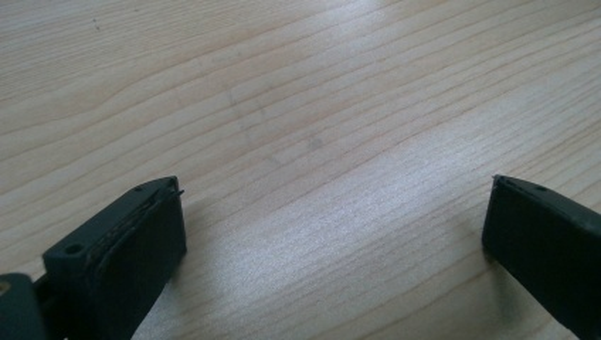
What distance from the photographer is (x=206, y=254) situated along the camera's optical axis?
96mm

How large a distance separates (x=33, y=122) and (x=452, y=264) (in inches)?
6.23

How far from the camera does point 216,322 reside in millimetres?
87

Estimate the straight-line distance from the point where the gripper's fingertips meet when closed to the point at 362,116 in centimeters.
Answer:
3.1

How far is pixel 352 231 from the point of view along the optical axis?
98 millimetres

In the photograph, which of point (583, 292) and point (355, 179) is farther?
point (355, 179)

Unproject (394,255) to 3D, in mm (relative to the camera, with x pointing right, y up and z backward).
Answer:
(29, -26, -95)

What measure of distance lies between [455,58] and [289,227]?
0.100 meters

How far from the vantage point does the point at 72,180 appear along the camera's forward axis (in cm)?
10.7

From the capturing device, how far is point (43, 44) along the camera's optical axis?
0.440ft

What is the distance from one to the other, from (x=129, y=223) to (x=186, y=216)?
0.126 feet

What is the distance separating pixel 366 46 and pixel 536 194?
3.53 inches

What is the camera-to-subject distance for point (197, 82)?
0.125 m

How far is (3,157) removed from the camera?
111 millimetres

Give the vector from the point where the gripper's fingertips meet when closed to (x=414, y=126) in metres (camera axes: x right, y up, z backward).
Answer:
(0.033, 0.024, -0.001)

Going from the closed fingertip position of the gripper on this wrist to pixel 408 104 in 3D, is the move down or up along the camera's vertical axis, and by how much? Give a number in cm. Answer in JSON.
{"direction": "up", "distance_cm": 3.3}

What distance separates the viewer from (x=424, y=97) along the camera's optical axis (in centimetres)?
12.1

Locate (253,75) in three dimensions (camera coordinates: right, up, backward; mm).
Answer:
(-20, 39, -126)

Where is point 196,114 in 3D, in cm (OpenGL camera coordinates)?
(-4.0, 2.2, -11.8)

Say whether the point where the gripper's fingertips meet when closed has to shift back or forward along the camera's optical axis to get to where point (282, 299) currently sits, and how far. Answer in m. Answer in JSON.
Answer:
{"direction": "back", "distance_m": 0.024}

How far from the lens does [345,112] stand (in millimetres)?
118

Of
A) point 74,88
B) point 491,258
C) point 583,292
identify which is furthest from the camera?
point 74,88

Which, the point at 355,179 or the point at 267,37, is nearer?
the point at 355,179

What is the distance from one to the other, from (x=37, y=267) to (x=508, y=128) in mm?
167

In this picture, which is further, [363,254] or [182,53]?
[182,53]

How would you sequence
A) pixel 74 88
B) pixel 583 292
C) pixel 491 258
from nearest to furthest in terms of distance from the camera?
pixel 583 292, pixel 491 258, pixel 74 88

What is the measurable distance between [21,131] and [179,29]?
0.074 metres
